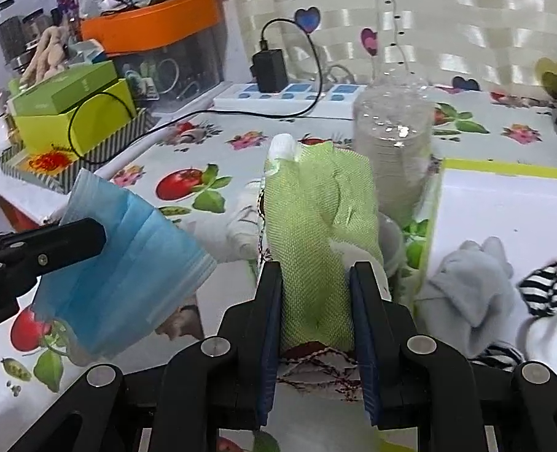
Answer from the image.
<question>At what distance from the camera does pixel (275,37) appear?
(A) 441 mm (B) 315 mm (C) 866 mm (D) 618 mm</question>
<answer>D</answer>
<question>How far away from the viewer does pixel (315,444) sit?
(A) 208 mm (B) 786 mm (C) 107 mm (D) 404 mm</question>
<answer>A</answer>
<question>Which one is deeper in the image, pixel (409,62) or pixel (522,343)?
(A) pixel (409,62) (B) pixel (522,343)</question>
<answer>A</answer>
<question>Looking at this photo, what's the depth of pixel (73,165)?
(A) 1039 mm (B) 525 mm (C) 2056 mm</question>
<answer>B</answer>
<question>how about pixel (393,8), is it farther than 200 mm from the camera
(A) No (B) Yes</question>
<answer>B</answer>
